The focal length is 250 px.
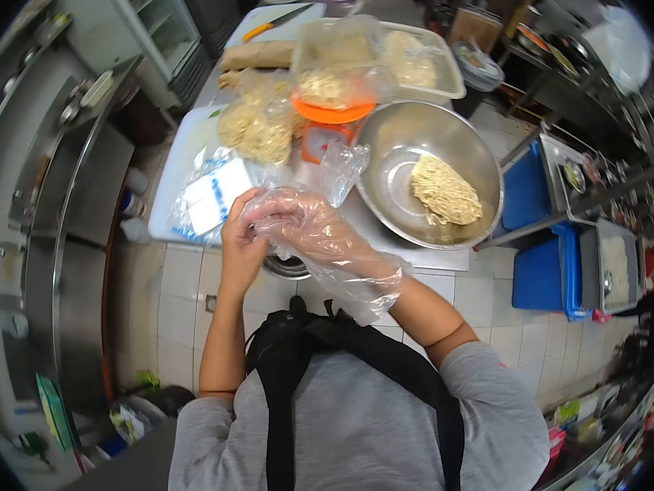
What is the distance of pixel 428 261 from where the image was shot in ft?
1.721

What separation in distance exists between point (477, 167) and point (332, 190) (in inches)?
13.75

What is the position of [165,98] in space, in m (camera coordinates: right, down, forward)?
(-1.115, -1.017, 1.243)

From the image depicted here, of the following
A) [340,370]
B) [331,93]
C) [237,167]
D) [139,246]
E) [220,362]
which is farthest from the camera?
[139,246]

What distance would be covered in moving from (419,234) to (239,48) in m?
0.798

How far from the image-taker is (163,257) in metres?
1.401

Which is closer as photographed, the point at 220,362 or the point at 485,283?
the point at 220,362

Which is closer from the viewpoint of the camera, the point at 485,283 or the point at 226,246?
the point at 226,246

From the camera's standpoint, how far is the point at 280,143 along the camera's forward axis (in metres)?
0.488

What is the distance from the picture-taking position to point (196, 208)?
50.8 cm

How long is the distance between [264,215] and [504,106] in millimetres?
2453

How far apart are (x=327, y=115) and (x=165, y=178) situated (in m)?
0.444

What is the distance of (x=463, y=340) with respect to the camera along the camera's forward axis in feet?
0.954

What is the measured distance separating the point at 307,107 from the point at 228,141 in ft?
0.731

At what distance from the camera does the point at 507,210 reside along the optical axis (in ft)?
3.691

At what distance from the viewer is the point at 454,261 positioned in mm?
528

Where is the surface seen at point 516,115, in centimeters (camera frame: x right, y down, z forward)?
(182.2, -124.9, 164.6)

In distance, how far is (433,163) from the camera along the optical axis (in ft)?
1.655

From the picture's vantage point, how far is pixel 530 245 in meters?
1.203

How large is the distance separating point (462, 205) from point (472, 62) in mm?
1858

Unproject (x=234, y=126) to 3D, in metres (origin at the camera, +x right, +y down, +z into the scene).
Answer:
(-0.212, -0.271, 0.500)

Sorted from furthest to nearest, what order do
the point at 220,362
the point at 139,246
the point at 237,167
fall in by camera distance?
the point at 139,246 > the point at 237,167 > the point at 220,362

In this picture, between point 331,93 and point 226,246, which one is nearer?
point 226,246
